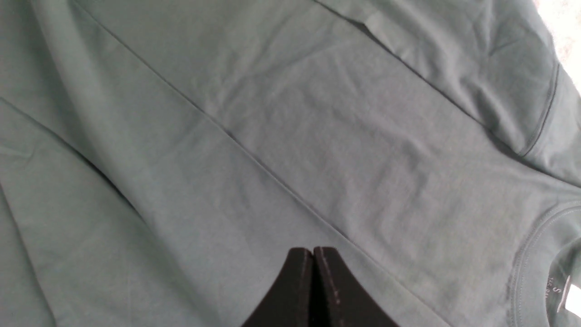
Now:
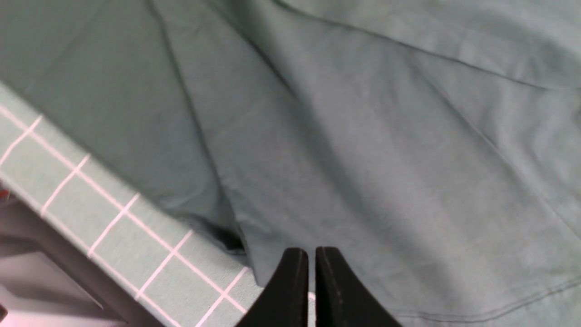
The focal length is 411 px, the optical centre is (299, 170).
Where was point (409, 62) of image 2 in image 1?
[254, 167]
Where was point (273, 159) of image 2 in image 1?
[120, 287]
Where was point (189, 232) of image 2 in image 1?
out of view
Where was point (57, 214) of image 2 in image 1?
out of view
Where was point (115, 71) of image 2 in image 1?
out of view
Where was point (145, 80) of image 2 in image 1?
out of view
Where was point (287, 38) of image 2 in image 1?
[127, 157]
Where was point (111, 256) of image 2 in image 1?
out of view
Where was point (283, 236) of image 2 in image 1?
out of view
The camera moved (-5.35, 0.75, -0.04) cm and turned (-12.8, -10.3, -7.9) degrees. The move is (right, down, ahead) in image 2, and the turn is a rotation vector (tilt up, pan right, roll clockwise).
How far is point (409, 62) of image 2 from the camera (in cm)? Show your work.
Match in image 1: (254, 167)
Lens distortion: small
Corrected for the turn = (254, 167) rotated by (12.8, 10.3, 7.9) degrees = (335, 72)
Shift in x = 335 - 409 = -74 px
Pixels from centre = 335 - 299 = 36 px
Depth = (focal length * move right - pixels from centre * move ahead) / shift = (411 * (-5.35) - 36 * (-0.04)) / (-74) = (-2198.85 - (-1.44)) / (-74) = -2197.41 / (-74) = 29.7 cm
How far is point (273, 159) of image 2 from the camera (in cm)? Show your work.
Match in image 1: (120, 287)
Lens distortion: small
Corrected for the turn = (120, 287) rotated by (12.8, 10.3, 7.9) degrees = (199, 170)
Shift in x = 199 - 273 = -74 px
Pixels from centre = 199 - 299 = -100 px
Depth = (focal length * move right - pixels from centre * move ahead) / shift = (411 * (-5.35) - (-100) * (-0.04)) / (-74) = (-2198.85 - 4) / (-74) = -2202.85 / (-74) = 29.8 cm
